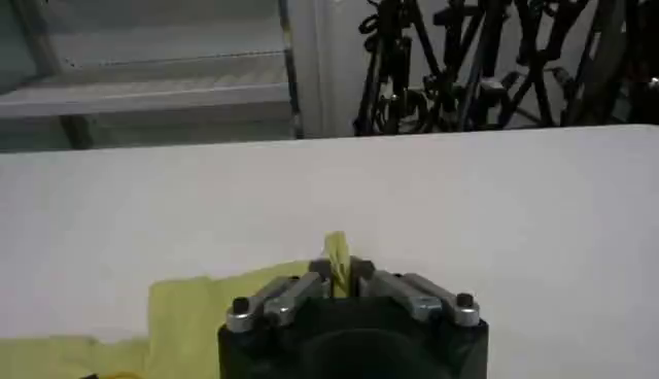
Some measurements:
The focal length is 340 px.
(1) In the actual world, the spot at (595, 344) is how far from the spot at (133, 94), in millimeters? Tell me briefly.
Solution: Somewhere around 1014 mm.
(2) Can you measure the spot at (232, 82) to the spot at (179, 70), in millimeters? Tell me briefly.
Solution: Somewhere around 276 mm.
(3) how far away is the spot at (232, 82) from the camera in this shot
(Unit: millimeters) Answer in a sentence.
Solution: That's 888 mm.
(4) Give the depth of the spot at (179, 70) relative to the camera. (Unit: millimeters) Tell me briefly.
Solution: Estimated at 1043 mm.
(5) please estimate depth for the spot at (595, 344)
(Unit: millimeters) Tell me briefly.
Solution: Close to 171 mm.
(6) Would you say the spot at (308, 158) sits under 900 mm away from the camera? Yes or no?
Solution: yes
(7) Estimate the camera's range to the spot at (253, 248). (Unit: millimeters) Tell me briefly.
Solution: 252 mm or so.
